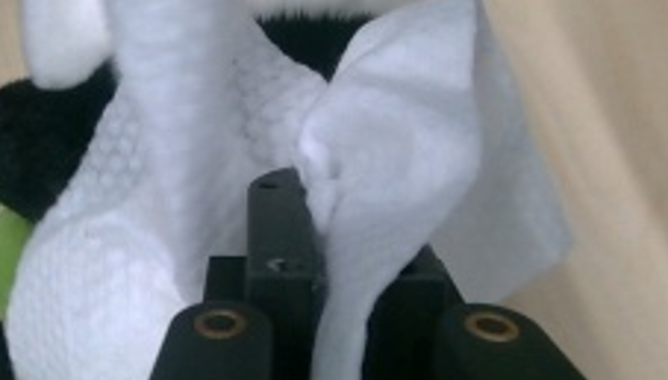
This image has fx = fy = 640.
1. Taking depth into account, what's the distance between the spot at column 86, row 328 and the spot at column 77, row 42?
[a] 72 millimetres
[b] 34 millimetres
[a] 72 millimetres
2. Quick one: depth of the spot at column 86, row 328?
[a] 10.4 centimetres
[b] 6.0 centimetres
[a] 10.4 centimetres
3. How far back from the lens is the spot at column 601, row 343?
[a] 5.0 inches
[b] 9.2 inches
[b] 9.2 inches
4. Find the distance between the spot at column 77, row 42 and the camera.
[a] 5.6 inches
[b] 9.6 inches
[a] 5.6 inches
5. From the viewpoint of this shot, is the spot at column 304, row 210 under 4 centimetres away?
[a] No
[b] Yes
[a] No
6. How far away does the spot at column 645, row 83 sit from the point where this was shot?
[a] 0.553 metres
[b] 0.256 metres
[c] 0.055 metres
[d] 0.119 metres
[b] 0.256 metres
